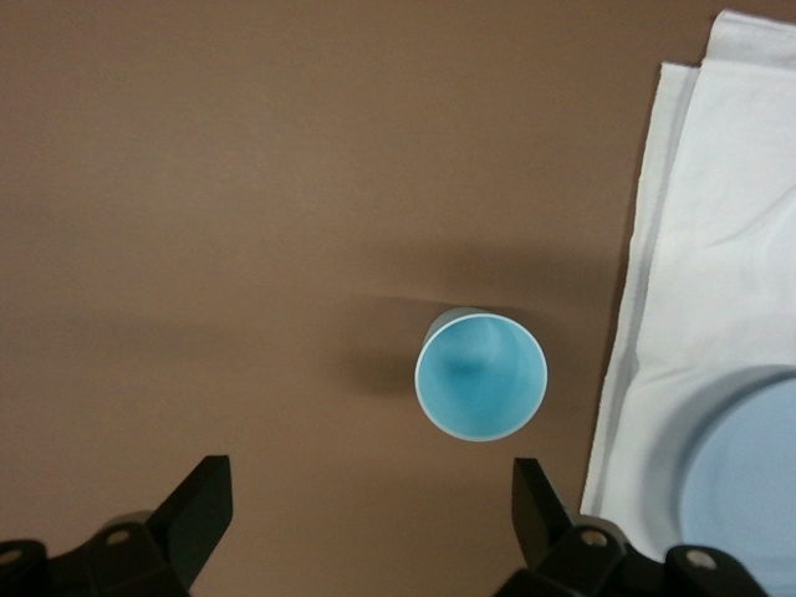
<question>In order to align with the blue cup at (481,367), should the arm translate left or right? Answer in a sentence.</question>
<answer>From the hand's current position, the blue cup at (481,367) is to the right.</answer>
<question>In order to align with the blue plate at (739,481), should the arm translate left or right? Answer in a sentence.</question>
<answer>From the hand's current position, the blue plate at (739,481) is to the right.</answer>
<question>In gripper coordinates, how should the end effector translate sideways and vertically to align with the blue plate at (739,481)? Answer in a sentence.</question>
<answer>In the tool frame, pointing the fingers straight at the blue plate at (739,481) calls for a shift of 27.2 centimetres to the right and 9.4 centimetres down.</answer>
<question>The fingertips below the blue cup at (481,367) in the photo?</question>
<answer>Yes.</answer>
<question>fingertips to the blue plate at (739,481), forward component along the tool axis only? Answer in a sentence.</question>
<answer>The forward distance from the fingertips along the gripper's axis to the blue plate at (739,481) is 20.0 centimetres.</answer>
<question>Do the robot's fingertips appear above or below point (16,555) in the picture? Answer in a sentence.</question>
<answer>The robot's fingertips appear above point (16,555) in the picture.</answer>
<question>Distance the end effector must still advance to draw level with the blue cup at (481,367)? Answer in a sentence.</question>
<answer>Looking down the gripper's axis, the fingertips are behind the blue cup at (481,367) by 20.0 centimetres.</answer>
